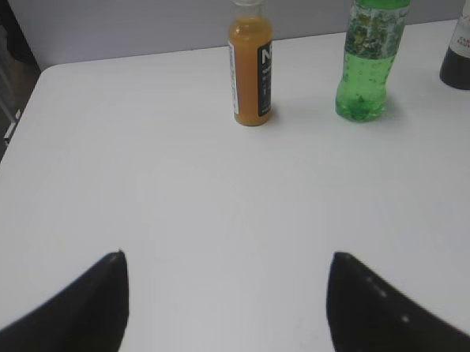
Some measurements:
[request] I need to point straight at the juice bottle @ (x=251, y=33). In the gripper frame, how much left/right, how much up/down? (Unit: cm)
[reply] 2.9 cm right, 7.2 cm up
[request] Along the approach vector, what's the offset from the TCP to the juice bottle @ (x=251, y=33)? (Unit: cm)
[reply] 32.6 cm
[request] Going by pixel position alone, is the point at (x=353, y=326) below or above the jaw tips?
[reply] below
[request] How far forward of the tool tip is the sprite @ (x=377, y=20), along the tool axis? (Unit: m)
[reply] 0.301 m
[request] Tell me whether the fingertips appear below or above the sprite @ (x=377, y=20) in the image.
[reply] below
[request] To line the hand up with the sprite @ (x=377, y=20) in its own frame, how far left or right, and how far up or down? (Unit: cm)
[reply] 14.6 cm right, 8.4 cm up
